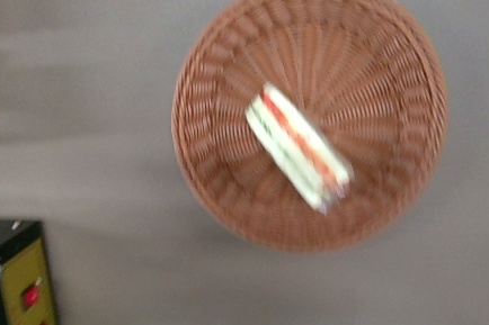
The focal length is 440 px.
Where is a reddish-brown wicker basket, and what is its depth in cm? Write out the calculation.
Pixel: (331, 41)
Opposite edges: (172, 113), (446, 113)
Span in the image = 446 - 172 = 274 px
Physical span ≈ 29.0 cm
Depth = focal length · physical span / span in the image = 440 · 29.0 / 274 = 46.6 cm
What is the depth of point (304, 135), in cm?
44.1
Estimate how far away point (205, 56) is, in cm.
45.8
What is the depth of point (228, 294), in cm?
60.8
